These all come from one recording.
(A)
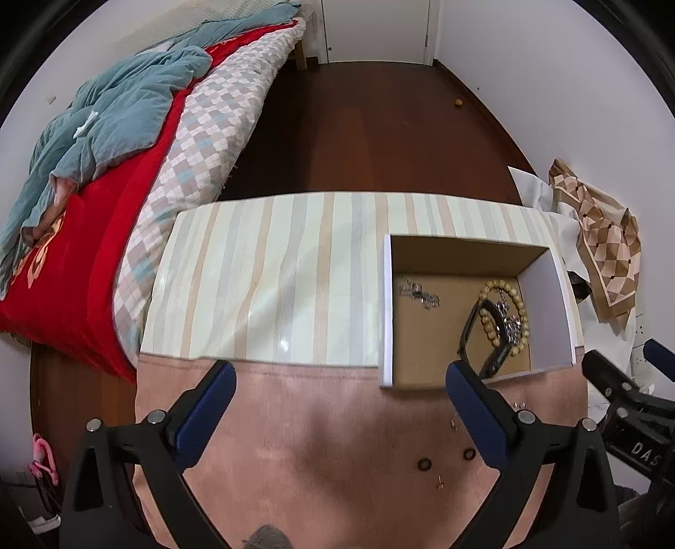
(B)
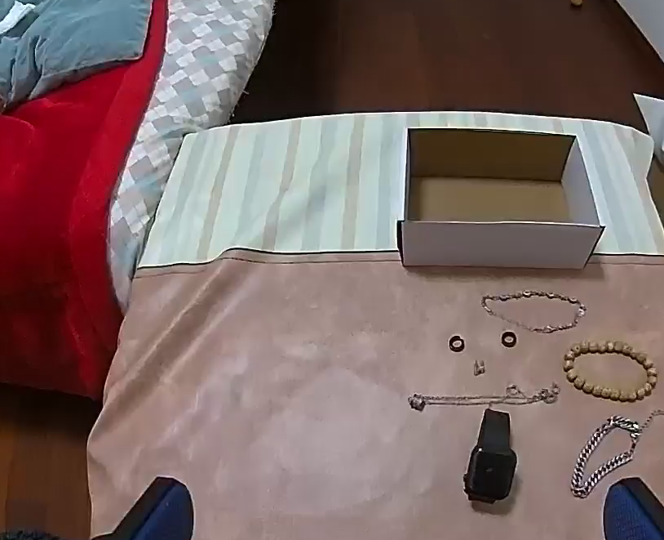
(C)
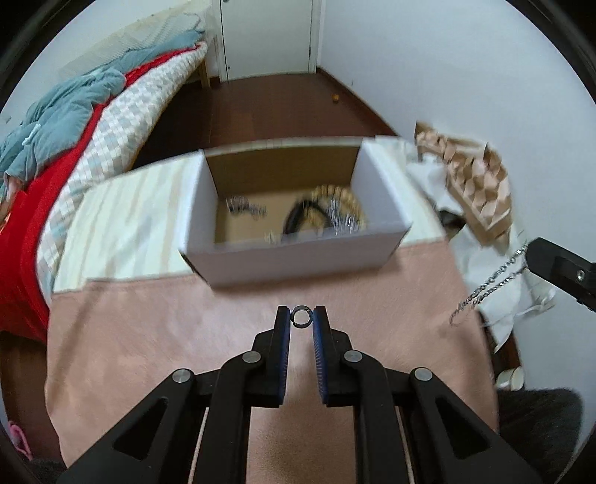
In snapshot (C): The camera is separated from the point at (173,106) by 136.1 centimeters.
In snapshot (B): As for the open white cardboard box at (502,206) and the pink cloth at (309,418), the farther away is the open white cardboard box.
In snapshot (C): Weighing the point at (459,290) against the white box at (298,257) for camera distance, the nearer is the white box at (298,257).
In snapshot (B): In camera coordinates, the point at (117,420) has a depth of 42.7 centimeters.
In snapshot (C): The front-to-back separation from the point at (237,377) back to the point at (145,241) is 16.3 centimeters.
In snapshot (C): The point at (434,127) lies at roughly 76.0 centimeters from the camera.
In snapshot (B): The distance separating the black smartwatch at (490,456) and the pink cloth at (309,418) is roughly 15.7 centimeters.
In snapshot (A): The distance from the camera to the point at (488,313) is 24.3 centimeters.
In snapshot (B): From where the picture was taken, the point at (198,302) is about 47.6 centimeters away.
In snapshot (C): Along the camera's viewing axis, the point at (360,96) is 126.9 centimeters out.
